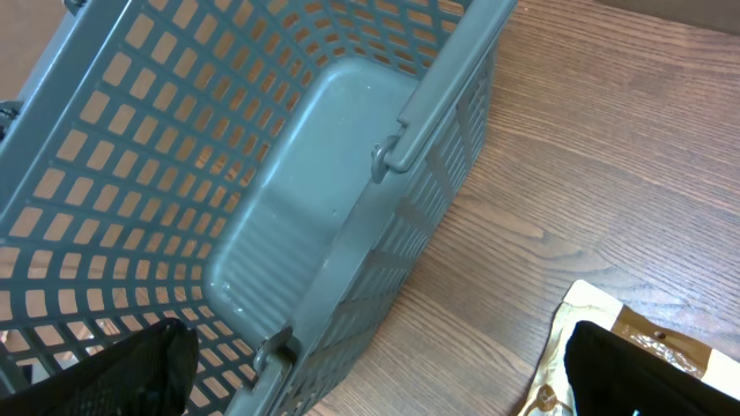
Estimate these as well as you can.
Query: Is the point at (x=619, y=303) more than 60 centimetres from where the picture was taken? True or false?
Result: false
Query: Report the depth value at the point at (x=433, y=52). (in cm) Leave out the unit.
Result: 36.0
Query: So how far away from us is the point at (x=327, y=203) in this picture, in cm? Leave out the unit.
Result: 45.1
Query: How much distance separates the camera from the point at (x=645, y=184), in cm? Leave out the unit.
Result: 35.9
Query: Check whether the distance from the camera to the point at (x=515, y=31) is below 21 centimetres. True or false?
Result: false
